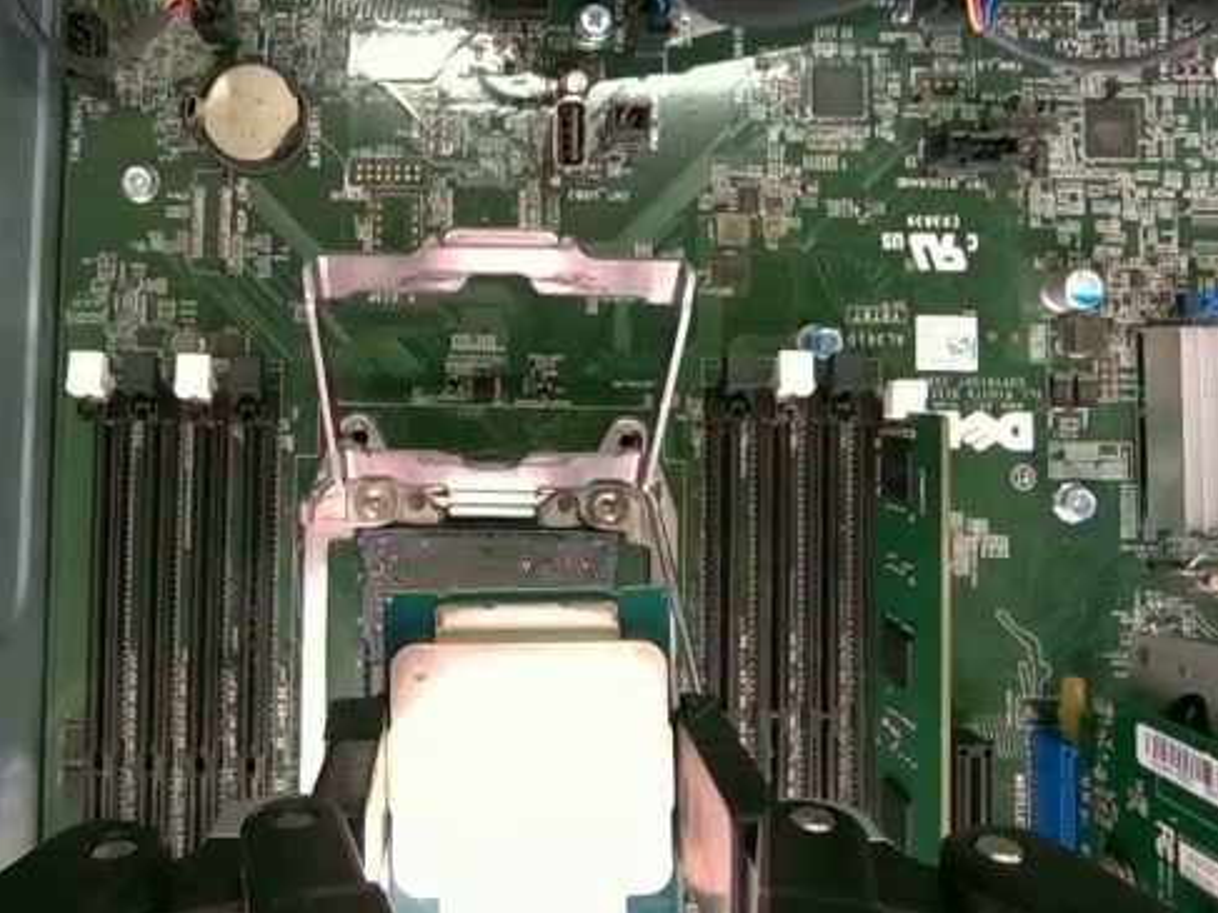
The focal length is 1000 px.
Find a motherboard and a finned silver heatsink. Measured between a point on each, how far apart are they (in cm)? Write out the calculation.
Motherboard: pixel (881, 306), depth ~ 20.6 cm
Finned silver heatsink: pixel (1209, 373), depth ~ 19.4 cm
Offset across the image ~ 6.2 cm
Depth offset = 20.6 - 19.4 = 1.2 cm
Total distance = sqrt(offset across the image**2 + depth offset**2) = sqrt(6.2**2 + 1.2**2) = 6.3 cm
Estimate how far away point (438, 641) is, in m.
0.15
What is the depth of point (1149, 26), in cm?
21.0
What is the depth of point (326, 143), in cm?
20.8
